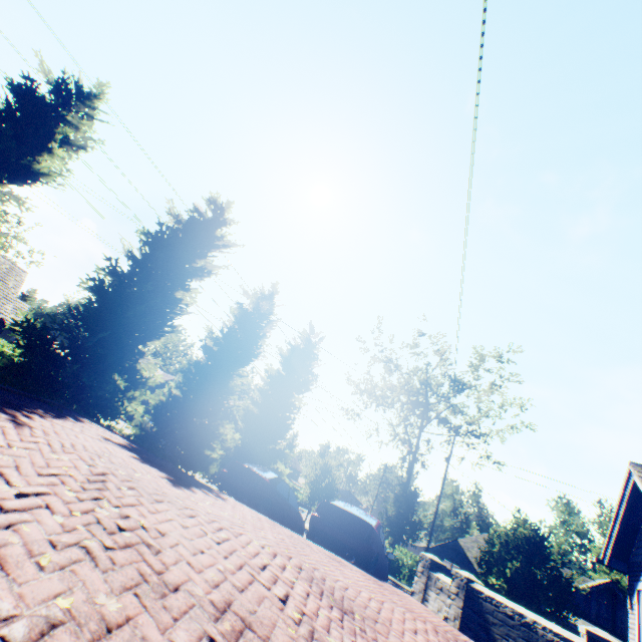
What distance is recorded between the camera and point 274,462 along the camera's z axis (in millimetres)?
18469

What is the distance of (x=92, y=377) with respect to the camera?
1011cm

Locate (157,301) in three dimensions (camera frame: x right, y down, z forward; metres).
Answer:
(-6.06, -0.73, 11.93)

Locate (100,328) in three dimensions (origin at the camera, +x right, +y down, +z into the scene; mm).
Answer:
(-7888, 270, 11500)

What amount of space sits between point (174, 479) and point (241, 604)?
164 inches

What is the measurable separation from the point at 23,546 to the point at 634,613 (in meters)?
14.5

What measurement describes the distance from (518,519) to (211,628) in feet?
65.0

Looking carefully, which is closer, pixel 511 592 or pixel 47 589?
pixel 47 589

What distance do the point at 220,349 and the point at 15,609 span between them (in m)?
14.6

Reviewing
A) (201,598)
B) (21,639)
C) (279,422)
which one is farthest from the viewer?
(279,422)

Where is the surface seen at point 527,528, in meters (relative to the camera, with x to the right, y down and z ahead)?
(9.83, 9.88, 15.30)

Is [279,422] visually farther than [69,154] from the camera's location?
Yes

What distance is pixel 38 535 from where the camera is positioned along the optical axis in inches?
84.0

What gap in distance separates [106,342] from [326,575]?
10903 millimetres

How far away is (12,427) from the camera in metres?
3.89

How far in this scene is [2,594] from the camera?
5.09ft

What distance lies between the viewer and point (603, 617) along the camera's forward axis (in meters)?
28.1

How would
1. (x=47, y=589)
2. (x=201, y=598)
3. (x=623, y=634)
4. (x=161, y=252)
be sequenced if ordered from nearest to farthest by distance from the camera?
(x=47, y=589)
(x=201, y=598)
(x=161, y=252)
(x=623, y=634)

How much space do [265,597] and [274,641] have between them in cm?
68

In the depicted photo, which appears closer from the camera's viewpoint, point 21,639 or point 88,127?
point 21,639

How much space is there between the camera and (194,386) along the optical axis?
14742 millimetres

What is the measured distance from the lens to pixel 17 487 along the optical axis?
2582mm

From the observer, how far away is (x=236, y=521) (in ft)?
17.4
